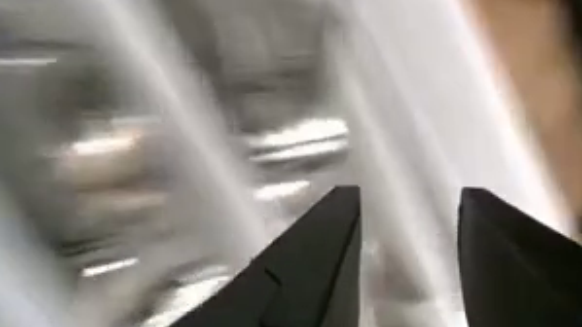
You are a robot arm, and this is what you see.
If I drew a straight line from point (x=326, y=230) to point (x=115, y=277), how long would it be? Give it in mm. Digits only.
112
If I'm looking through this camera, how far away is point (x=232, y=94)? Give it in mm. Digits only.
197
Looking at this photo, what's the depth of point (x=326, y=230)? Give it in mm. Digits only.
86
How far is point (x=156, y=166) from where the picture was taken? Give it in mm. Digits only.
190
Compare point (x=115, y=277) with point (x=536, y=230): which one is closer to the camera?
point (x=536, y=230)
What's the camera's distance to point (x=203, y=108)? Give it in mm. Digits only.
180
